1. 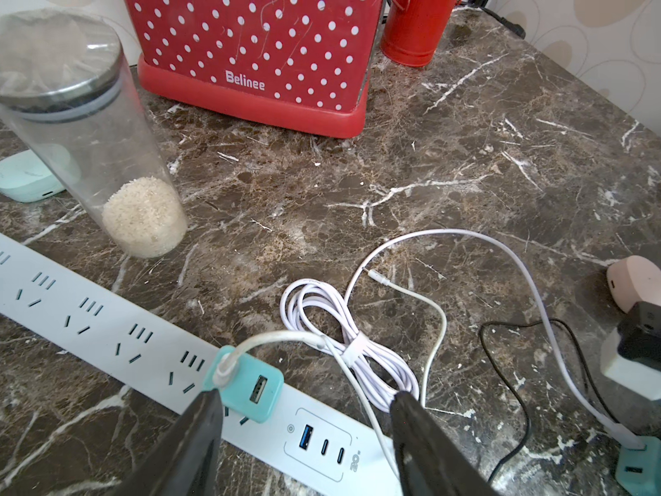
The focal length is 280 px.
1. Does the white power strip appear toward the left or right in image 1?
Left.
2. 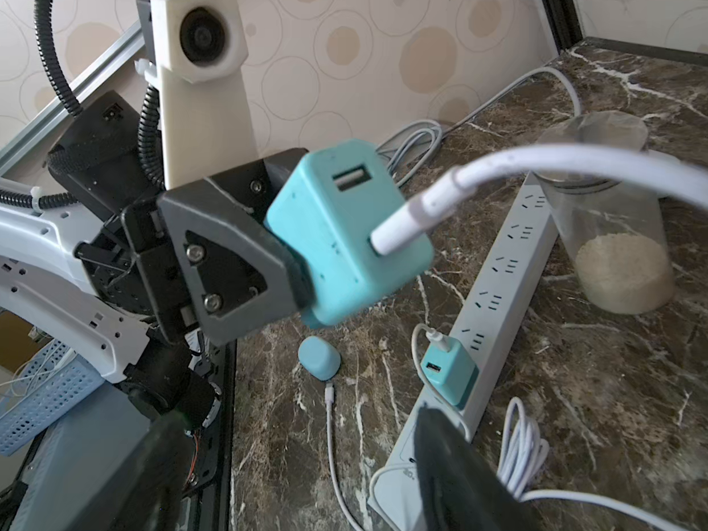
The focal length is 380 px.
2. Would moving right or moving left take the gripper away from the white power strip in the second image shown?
Left.
